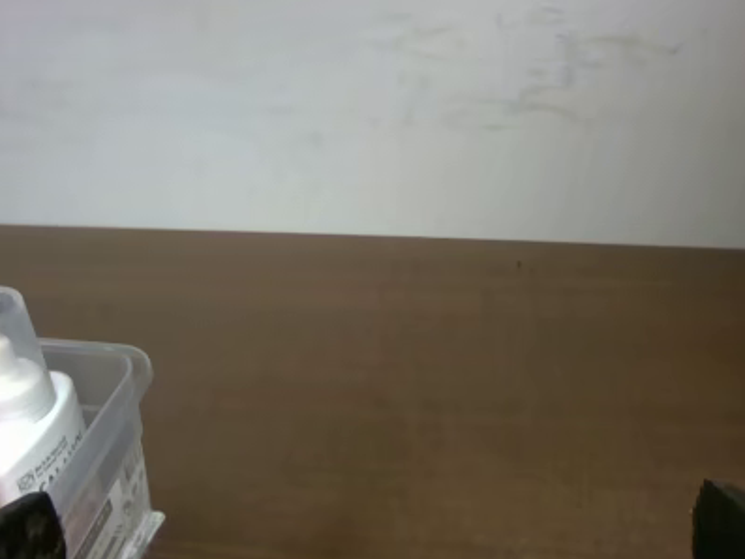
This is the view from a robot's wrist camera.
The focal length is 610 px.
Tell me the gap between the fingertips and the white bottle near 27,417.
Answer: Approximately 17.0 cm.
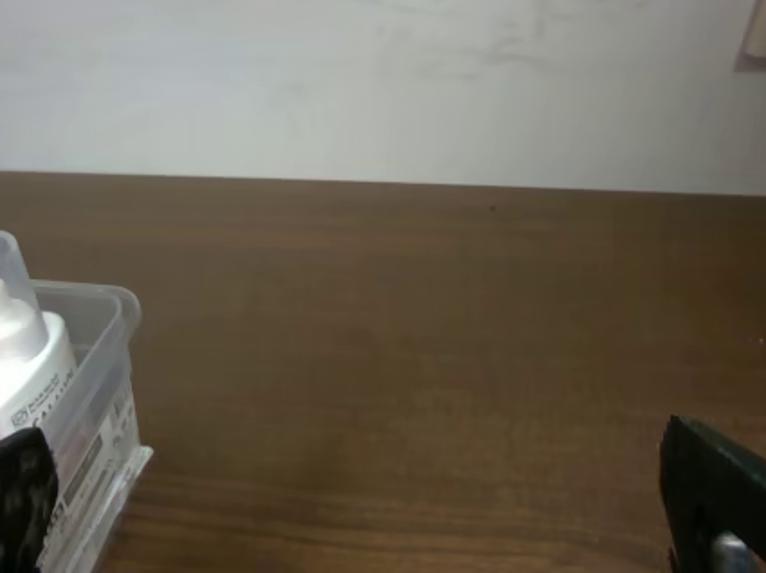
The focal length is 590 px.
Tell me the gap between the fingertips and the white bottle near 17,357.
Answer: Approximately 16.9 cm.
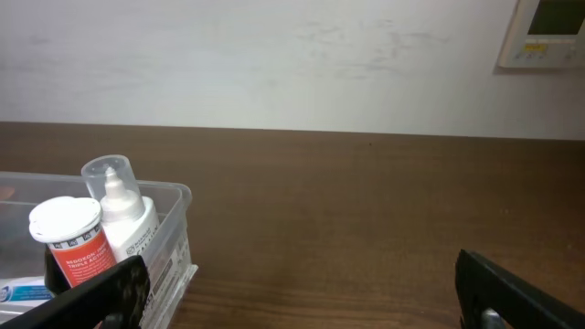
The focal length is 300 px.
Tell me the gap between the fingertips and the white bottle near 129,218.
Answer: Approximately 17.0 cm.
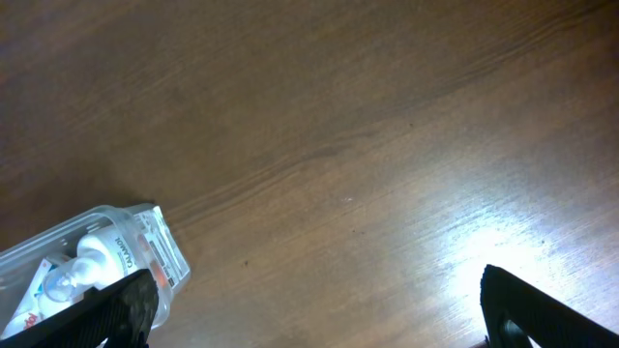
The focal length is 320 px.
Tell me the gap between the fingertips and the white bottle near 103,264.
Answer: Approximately 29.2 cm.
